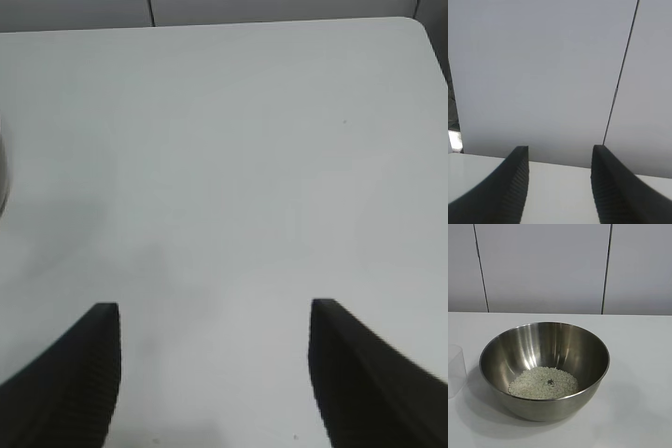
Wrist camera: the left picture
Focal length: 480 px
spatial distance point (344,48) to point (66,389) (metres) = 0.57
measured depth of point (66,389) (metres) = 0.08
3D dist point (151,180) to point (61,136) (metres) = 0.11
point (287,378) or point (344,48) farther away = point (344,48)
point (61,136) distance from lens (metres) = 0.47
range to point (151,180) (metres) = 0.43
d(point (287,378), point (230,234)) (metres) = 0.12
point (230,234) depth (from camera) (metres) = 0.39
